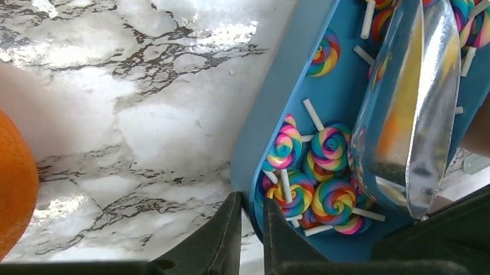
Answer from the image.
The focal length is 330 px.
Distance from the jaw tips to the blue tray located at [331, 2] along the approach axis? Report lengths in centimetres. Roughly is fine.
Close to 5 centimetres.

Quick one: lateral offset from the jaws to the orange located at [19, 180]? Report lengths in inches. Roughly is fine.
It's 3 inches left.

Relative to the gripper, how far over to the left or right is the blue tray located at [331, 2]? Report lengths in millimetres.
30 millimetres right to line up with the blue tray located at [331, 2].

